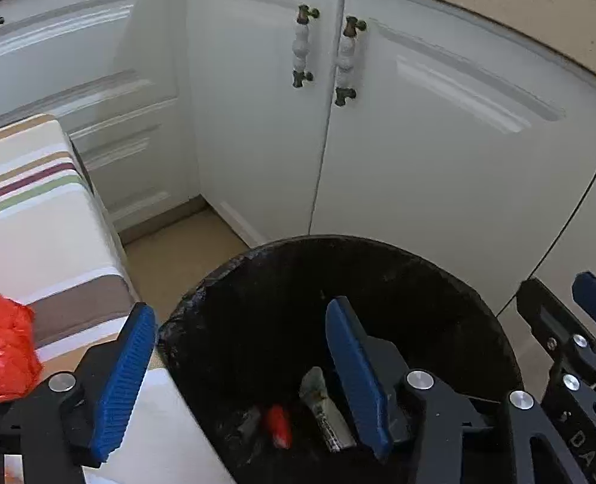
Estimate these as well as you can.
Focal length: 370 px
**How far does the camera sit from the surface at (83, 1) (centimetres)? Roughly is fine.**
46 centimetres

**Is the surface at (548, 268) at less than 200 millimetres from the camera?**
no

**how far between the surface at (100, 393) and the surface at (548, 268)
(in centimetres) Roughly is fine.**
42 centimetres

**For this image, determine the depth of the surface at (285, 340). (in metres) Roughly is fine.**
0.34 metres

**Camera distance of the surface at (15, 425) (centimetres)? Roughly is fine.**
5 centimetres

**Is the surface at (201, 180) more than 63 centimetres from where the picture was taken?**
yes

